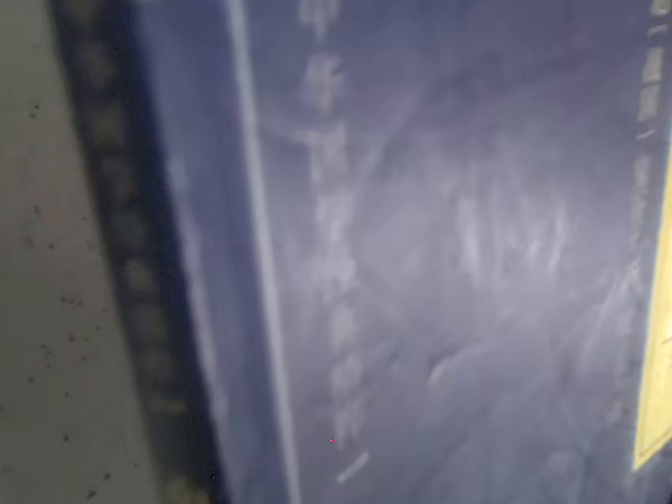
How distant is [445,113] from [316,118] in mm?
15

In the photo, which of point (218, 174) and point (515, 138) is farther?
point (515, 138)

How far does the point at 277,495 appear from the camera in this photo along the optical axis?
0.061 meters

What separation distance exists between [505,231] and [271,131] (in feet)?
0.113

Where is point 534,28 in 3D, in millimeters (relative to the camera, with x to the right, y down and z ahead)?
(20, -20, 67)

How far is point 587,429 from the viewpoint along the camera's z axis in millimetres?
108

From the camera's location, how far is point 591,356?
100mm

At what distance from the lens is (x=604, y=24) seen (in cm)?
7.5

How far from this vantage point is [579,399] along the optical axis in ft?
0.335

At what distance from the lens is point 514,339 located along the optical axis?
83 mm

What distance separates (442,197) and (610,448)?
0.074 metres

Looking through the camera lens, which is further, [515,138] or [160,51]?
[515,138]

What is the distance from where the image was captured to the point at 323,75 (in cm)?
5.1

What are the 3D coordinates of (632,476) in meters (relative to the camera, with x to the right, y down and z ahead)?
(0.057, 0.041, 0.128)

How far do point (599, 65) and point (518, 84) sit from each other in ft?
0.051

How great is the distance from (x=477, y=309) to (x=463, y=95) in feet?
0.077

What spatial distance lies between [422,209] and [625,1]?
0.036m

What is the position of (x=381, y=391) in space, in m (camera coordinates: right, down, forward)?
(0.005, 0.013, 0.068)

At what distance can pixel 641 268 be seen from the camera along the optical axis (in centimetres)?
10.3

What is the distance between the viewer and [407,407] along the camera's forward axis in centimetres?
7.2
